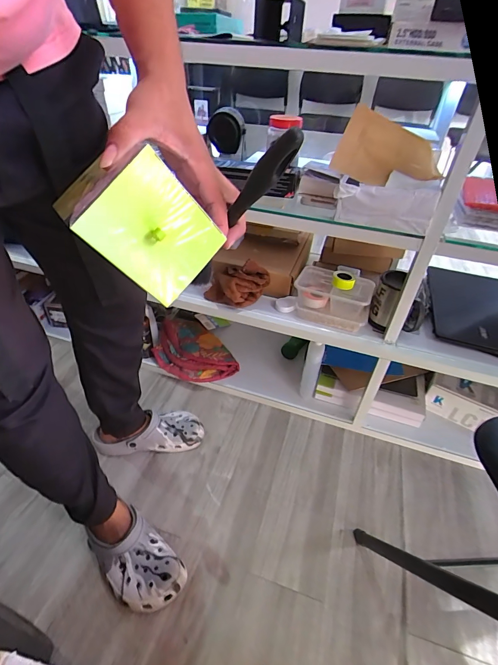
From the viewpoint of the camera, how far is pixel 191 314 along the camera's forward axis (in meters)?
1.176

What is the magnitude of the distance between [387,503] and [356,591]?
0.710ft

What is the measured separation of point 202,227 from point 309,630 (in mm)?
709

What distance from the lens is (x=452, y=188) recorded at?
0.473 m

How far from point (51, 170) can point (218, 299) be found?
47.0 centimetres

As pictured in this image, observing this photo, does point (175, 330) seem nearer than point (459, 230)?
No

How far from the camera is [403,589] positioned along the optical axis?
644 mm

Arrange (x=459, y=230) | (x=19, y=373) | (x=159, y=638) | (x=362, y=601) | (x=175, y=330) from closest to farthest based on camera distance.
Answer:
(x=19, y=373) → (x=459, y=230) → (x=159, y=638) → (x=362, y=601) → (x=175, y=330)

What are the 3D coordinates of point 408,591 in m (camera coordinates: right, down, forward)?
(0.306, 0.495, 0.644)

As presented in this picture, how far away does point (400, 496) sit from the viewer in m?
0.805

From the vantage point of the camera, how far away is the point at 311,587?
2.136 ft

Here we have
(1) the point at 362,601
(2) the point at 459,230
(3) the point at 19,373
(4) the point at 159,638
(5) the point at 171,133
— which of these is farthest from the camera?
(1) the point at 362,601

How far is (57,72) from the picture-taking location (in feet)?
1.245

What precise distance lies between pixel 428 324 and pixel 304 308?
0.927 ft

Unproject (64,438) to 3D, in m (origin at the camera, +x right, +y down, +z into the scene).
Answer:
(-0.301, 0.173, 0.549)

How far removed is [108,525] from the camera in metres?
0.642

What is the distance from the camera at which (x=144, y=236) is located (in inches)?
10.69

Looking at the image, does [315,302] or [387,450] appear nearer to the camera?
[315,302]

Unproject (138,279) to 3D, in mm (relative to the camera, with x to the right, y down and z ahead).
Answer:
(-92, -44, 280)

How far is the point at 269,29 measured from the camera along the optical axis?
1.708 ft

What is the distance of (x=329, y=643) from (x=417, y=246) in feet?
2.278

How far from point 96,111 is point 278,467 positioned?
799mm
